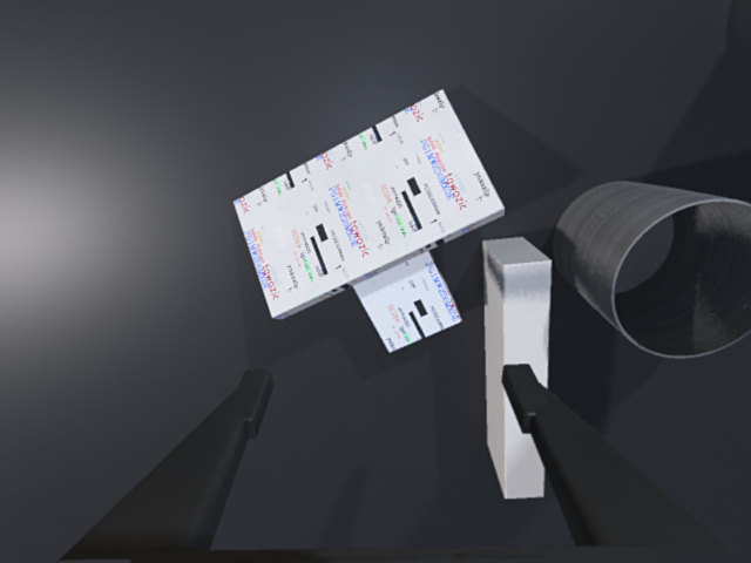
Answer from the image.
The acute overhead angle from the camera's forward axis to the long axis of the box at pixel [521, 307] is 11°.
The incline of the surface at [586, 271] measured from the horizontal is 89°.
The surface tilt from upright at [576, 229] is 2°.
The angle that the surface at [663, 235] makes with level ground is 0°.
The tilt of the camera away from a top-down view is 20°.
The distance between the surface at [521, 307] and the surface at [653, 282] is 97 mm.
